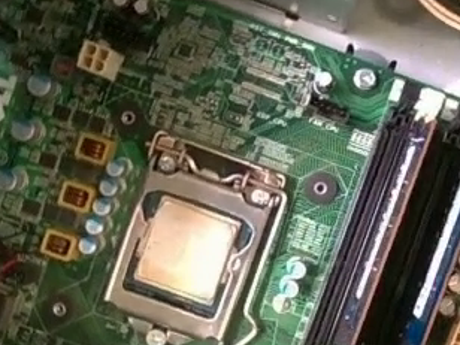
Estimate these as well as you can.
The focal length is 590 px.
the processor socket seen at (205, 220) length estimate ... 69 mm
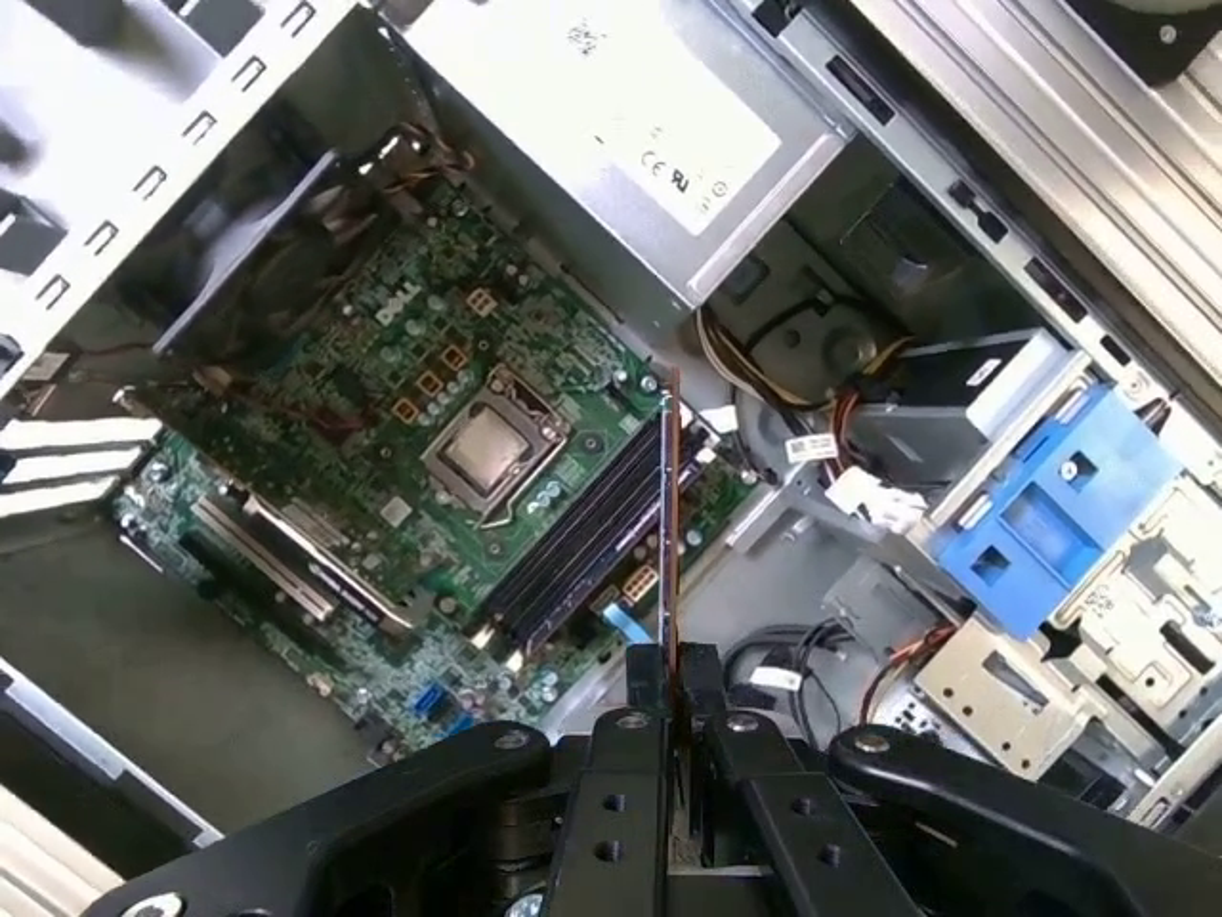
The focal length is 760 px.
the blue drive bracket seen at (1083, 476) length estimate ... 81 mm
